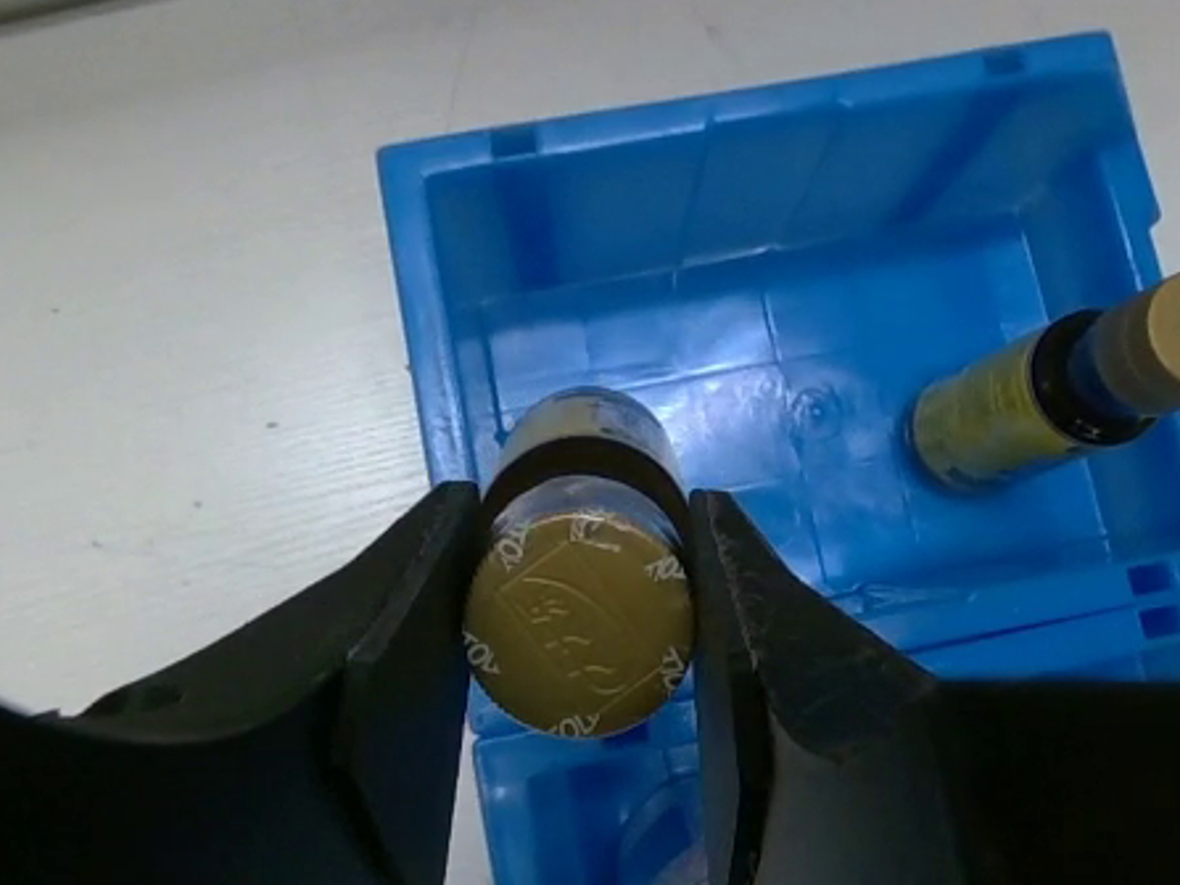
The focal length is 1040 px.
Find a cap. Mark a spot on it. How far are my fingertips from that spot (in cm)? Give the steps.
Where the fingertips would meet: at (584, 512), depth ~ 14.9 cm
Cap: at (579, 611), depth ~ 12.0 cm
Ahead = object depth - fingertip depth = 12.0 - 14.9 = -2.9 cm
Right of the fingertips ~ 0.0 cm
Down from the fingertips ~ 0.8 cm
Total distance = sqrt(ahead**2 + right**2 + down**2) = sqrt((-2.9)**2 + 0.0**2 + 0.8**2) = 3.0 cm
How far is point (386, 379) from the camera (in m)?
0.373
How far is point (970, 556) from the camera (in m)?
0.364
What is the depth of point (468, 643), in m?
0.122
